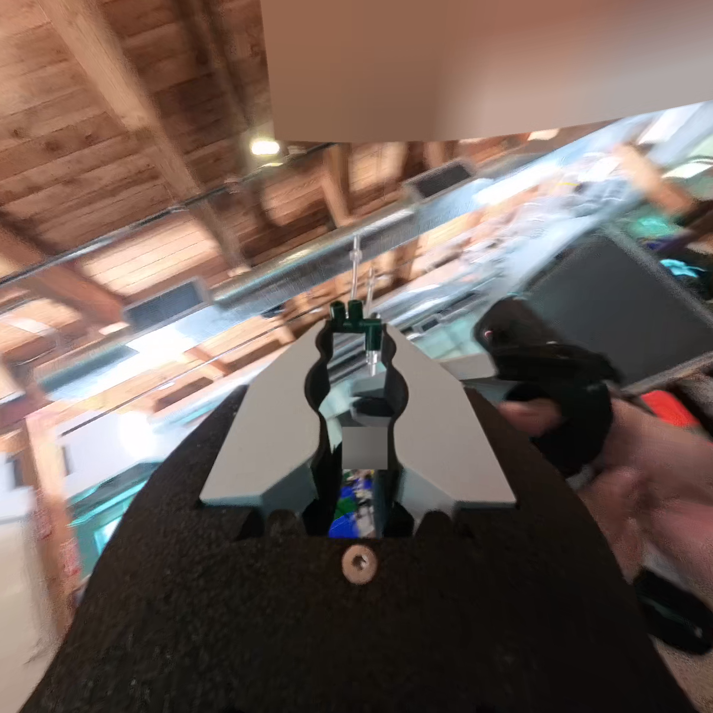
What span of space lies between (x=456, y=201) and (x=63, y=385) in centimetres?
379.8

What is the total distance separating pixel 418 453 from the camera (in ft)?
0.240

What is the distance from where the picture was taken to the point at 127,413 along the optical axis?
443.2cm

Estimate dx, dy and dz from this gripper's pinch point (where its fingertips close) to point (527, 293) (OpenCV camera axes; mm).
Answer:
(404, -134, 557)

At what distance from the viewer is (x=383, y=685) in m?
0.038

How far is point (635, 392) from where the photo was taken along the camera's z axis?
1.986ft

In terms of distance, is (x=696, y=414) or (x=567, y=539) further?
(x=696, y=414)

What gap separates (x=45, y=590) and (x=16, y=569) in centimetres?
169.0

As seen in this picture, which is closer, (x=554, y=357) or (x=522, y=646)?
(x=522, y=646)

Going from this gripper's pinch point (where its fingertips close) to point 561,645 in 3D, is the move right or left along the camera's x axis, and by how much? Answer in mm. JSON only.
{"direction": "right", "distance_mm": 28}

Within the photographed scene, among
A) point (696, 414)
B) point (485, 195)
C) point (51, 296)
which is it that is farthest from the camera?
point (485, 195)

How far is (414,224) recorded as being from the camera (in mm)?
2949

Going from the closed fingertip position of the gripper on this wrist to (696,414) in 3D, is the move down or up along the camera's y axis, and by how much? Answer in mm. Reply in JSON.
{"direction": "down", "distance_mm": 125}

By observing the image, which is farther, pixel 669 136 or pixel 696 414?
pixel 669 136

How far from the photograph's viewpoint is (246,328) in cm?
467.3

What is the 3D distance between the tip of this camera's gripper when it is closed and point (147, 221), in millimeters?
2383

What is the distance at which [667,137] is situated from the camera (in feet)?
12.162

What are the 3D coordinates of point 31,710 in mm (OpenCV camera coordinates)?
(-42, 46, 38)

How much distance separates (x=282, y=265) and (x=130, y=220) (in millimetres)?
1234

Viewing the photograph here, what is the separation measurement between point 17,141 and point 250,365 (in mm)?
3416

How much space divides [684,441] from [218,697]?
0.181 meters

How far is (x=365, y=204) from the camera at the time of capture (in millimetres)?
3593

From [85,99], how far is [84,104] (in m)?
0.029

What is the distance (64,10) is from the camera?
1227 mm

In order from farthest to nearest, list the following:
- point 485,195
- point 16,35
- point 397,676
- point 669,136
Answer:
point 669,136 > point 485,195 > point 16,35 > point 397,676

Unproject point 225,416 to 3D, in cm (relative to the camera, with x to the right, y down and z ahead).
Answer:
(-3.6, 1.7, 8.3)

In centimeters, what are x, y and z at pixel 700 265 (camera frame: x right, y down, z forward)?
(314.5, -83.0, 273.5)
